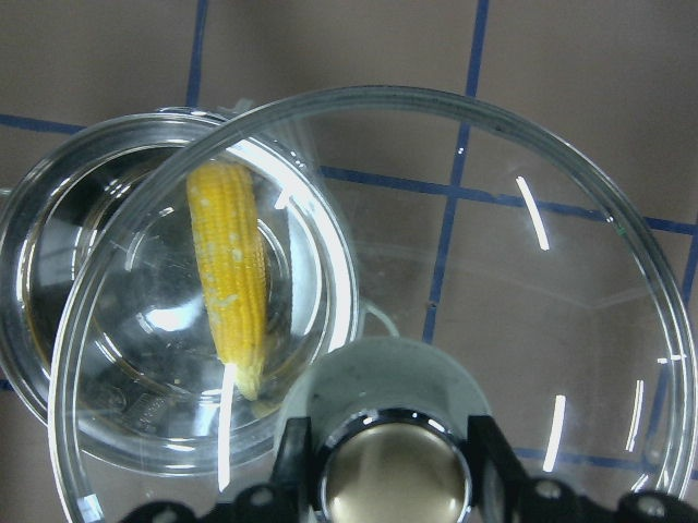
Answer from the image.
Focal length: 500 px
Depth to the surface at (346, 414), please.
5.4 in
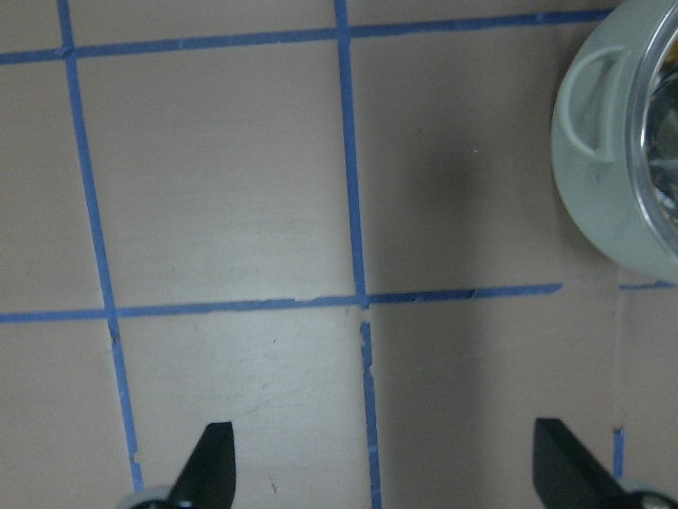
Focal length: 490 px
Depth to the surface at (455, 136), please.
17.0 in
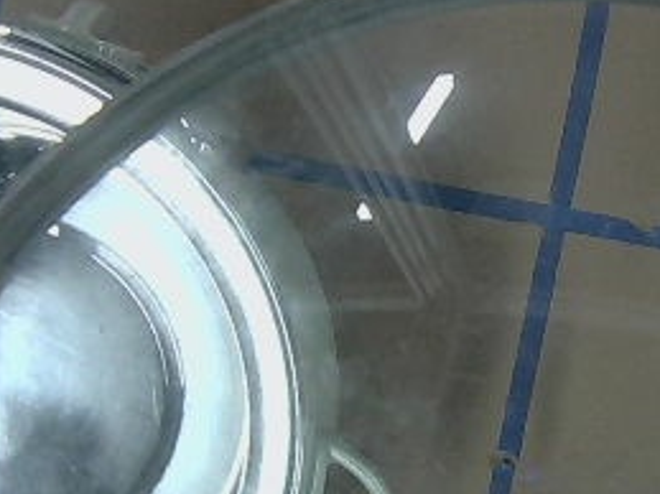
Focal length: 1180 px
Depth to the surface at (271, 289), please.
15.0 in
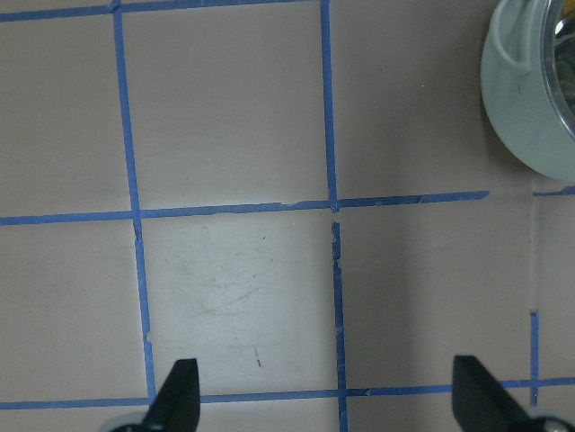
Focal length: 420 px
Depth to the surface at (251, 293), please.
20.1 in
